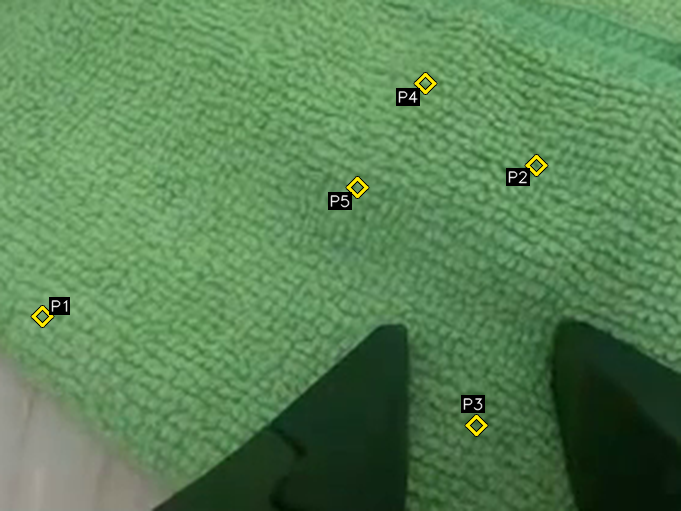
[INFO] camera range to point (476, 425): 0.11 m
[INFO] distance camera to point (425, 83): 0.13 m
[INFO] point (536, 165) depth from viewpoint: 0.12 m
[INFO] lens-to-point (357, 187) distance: 0.13 m
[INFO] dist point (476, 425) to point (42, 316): 0.07 m
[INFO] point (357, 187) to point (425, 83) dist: 0.02 m
